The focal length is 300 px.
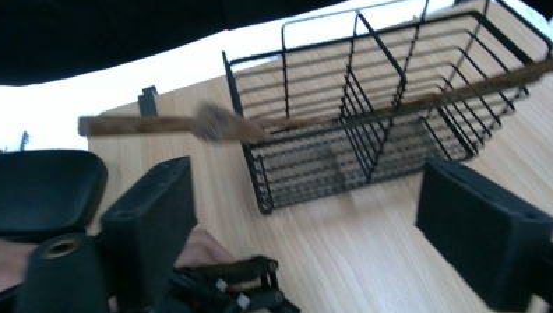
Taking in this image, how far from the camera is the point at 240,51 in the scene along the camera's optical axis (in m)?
1.285

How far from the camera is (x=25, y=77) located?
3.595 ft

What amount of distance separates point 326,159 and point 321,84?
0.112 m

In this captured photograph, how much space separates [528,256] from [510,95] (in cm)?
36.7

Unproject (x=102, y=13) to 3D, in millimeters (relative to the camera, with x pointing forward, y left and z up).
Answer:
(966, 556, 459)

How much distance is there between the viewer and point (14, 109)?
121.3cm

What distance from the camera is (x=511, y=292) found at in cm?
6.6

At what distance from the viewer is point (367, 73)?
0.384m

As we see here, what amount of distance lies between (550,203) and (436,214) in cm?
27.9

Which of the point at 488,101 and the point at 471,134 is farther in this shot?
the point at 488,101

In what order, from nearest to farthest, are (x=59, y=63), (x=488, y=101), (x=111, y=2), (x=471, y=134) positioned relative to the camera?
1. (x=471, y=134)
2. (x=488, y=101)
3. (x=111, y=2)
4. (x=59, y=63)

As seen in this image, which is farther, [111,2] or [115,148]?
[111,2]

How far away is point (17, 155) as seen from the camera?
324 mm

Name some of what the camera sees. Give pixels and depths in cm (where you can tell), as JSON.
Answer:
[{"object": "black wire basket", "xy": [374, 99]}, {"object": "black chair seat", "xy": [38, 192], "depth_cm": 29.8}, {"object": "long wooden utensil", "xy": [483, 85], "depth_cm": 20.3}]

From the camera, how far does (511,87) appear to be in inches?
7.64

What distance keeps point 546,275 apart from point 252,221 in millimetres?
247

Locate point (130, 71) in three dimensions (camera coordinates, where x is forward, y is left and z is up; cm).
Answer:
(121.0, 58.3, 33.8)

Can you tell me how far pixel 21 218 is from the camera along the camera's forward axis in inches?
11.18
